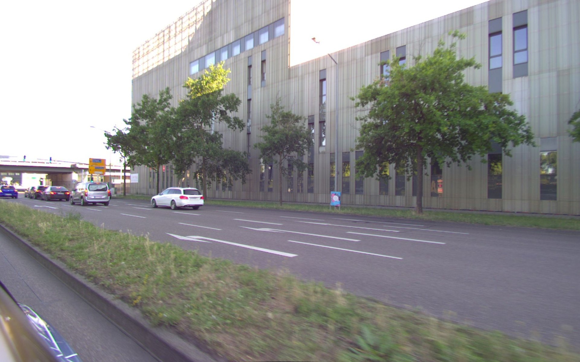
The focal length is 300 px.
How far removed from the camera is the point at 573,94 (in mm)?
17080

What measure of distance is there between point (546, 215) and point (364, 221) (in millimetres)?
9088

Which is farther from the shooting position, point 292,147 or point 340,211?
point 292,147

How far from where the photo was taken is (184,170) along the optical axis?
103 ft

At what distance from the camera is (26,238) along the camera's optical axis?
7.39 meters

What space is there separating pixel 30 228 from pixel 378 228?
11.2 m

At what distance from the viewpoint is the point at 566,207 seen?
56.4 feet

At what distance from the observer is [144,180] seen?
175ft

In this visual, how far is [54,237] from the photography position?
22.7ft

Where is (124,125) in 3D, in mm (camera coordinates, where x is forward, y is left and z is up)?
(34023, 18217, 6053)

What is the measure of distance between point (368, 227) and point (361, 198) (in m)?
13.8

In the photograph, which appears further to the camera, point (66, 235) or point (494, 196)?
point (494, 196)

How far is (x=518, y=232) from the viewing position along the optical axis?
36.7 ft

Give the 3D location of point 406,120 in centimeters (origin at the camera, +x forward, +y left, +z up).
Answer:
(1435, -574, 277)

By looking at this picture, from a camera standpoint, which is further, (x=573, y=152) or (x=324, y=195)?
(x=324, y=195)

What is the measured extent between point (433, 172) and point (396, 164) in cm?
271

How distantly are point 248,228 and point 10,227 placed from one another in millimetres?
7263

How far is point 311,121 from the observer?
2933cm

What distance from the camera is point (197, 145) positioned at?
2611 centimetres

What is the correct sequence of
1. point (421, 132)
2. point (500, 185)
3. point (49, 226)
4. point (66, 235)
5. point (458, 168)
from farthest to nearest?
point (458, 168) → point (500, 185) → point (421, 132) → point (49, 226) → point (66, 235)

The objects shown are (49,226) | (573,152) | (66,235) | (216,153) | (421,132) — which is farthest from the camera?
(216,153)

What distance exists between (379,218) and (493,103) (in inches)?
289

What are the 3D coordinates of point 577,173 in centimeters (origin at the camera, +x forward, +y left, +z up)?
(1691, -1637, 36)
